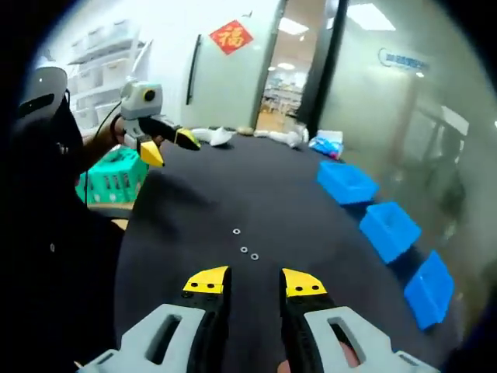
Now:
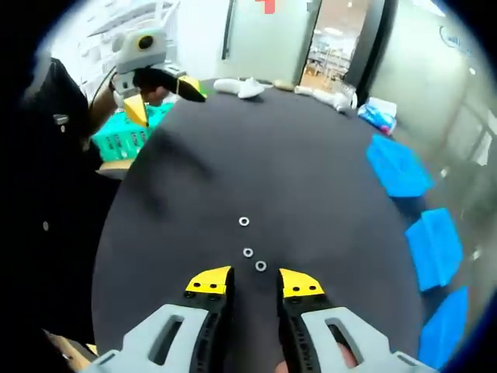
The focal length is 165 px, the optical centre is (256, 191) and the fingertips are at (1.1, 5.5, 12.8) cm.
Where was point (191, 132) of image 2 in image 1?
[182, 174]
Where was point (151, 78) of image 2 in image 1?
[152, 127]
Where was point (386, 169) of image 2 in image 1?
[333, 186]
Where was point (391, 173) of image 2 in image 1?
[339, 188]
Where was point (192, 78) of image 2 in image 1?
[187, 131]
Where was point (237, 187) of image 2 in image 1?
[225, 212]
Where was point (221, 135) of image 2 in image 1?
[207, 176]
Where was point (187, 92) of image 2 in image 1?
[184, 142]
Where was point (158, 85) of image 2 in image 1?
[157, 134]
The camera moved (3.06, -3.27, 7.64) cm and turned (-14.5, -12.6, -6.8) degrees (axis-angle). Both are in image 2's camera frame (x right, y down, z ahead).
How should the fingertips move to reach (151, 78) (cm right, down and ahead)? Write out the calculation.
In image 1: (152, 127)
Lens distortion: too large to triangulate
Depth ≈ 15.2 cm
Right of the camera ≈ -14.7 cm
Down from the camera ≈ -15.8 cm
Offset = (right, down, depth) - fingertips = (-14.7, -15.8, 15.2) - (1.1, 5.5, 12.8) = (-15.8, -21.3, 2.4) cm
Between the fingers? no
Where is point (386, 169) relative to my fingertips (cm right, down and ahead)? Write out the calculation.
In image 1: (333, 186)
Lens distortion: too large to triangulate
Depth ≈ 22.6 cm
Right of the camera ≈ 23.2 cm
Down from the camera ≈ -3.9 cm
Offset = (right, down, depth) - fingertips = (23.2, -3.9, 22.6) - (1.1, 5.5, 12.8) = (22.1, -9.4, 9.8) cm
Between the fingers? no
